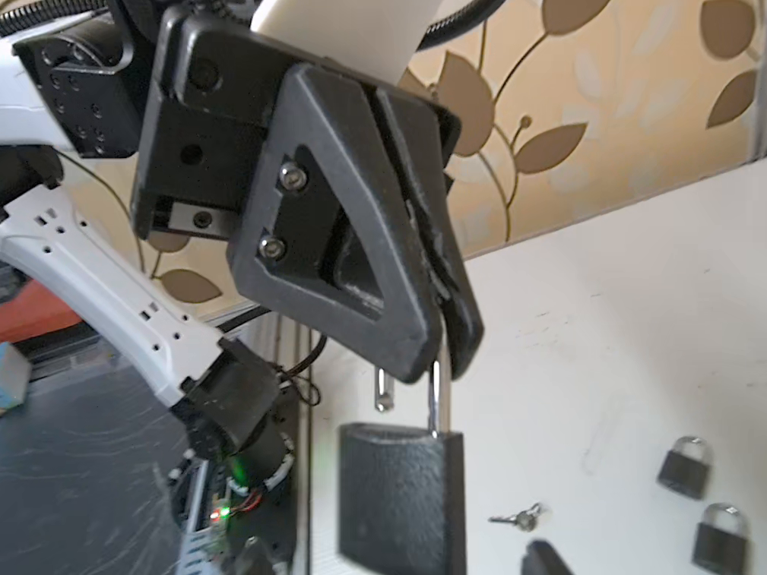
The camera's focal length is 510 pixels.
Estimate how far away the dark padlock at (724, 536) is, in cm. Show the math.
Real span: about 5.5 cm
Edge pixels: (717, 574), (730, 505)
Span in the image = sqrt((730 - 717)^2 + (574 - 505)^2) = 70 px
Depth = focal length * real span / span in the image = 510 * 5.5 / 70 = 40.1 cm
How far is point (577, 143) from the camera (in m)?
0.750
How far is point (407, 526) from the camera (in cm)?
10.2
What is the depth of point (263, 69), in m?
0.136
